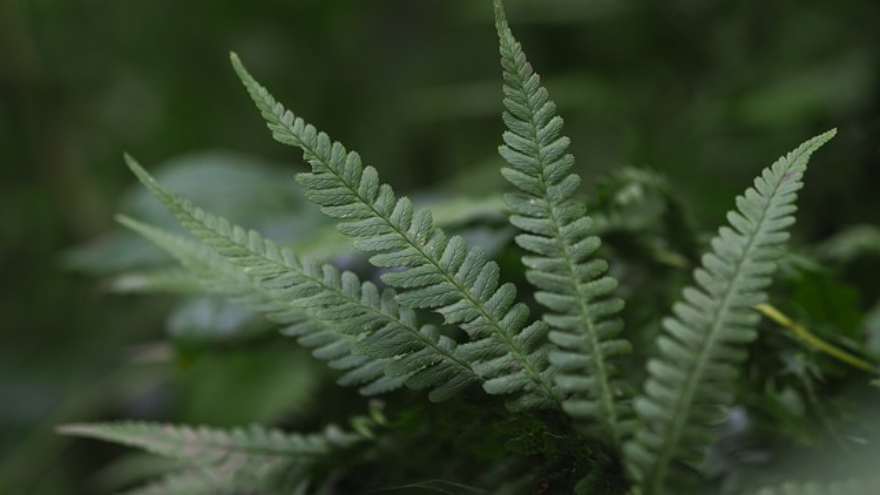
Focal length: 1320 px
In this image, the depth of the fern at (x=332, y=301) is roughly 9 in.
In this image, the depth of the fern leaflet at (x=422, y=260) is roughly 9 in.
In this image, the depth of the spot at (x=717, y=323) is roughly 9 in.
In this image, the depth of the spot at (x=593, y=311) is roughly 9 in.
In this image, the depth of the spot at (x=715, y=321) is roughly 9 in.
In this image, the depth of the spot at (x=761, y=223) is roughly 9 in.
